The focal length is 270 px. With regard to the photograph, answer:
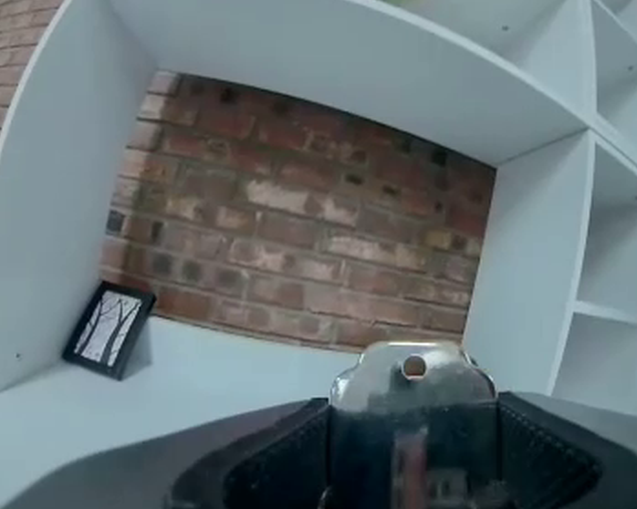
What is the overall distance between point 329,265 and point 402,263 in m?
0.151

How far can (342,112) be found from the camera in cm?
54.4

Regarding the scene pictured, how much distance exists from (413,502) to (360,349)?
0.508 m

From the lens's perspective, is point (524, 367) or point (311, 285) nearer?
point (524, 367)

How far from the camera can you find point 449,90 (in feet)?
1.044

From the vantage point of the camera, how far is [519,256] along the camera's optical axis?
359 millimetres

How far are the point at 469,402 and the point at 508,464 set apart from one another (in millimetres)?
24

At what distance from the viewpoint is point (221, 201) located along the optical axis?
0.548 metres

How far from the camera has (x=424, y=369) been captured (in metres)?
0.080

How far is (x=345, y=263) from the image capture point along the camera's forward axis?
0.552 meters

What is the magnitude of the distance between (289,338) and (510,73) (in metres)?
0.567

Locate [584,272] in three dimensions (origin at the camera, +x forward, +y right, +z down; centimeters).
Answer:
(42.3, 58.0, 3.8)

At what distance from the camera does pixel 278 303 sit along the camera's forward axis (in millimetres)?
552

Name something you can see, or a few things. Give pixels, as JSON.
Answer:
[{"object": "clip", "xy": [411, 444]}]

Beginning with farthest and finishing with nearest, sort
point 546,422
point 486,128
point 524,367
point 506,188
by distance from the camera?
point 506,188
point 486,128
point 524,367
point 546,422

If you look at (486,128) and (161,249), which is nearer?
(486,128)

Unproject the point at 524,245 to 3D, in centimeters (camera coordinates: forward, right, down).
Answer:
(34.9, 31.7, -1.7)

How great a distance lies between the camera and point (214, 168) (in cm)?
54.7
